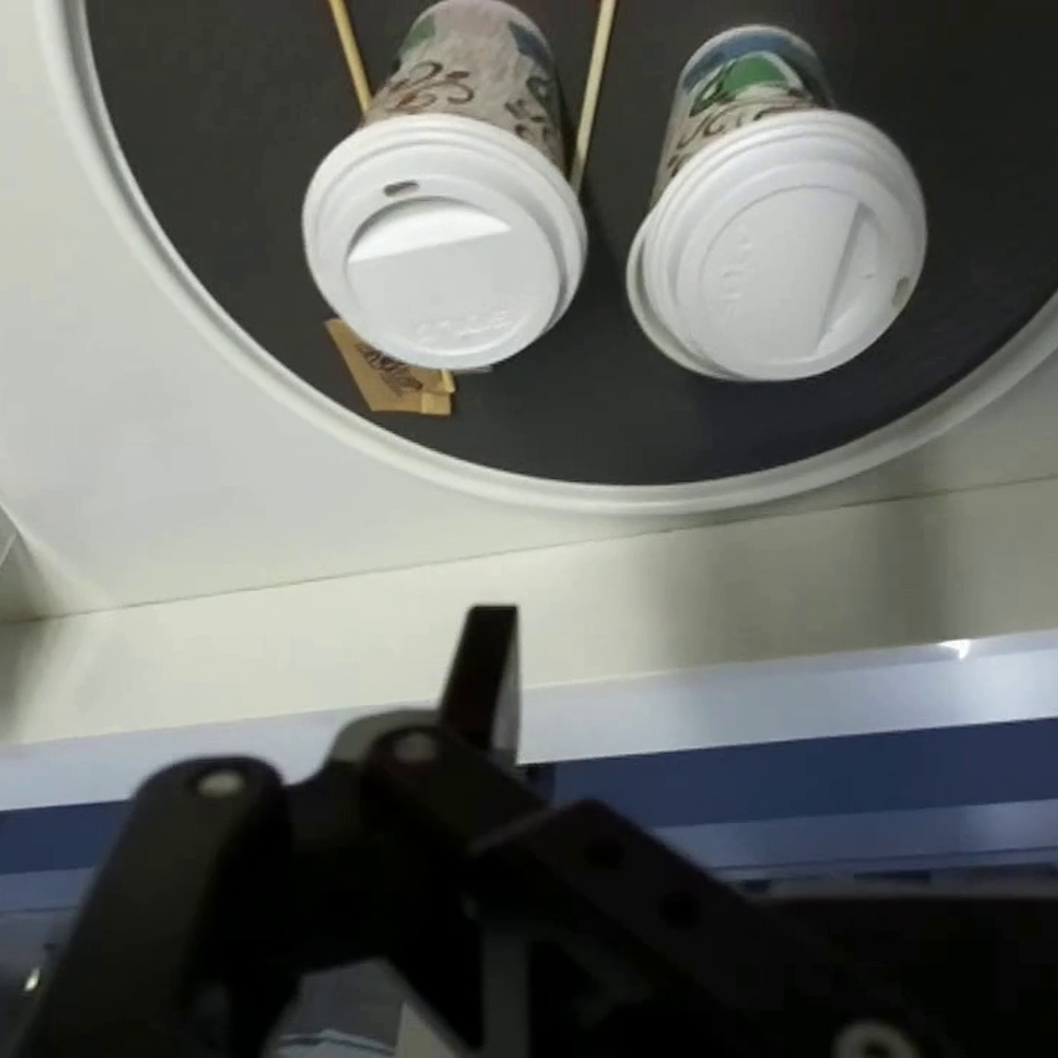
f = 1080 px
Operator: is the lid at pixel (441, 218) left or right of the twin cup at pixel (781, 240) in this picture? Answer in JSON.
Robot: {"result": "left"}
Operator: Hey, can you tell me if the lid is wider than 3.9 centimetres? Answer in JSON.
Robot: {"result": true}
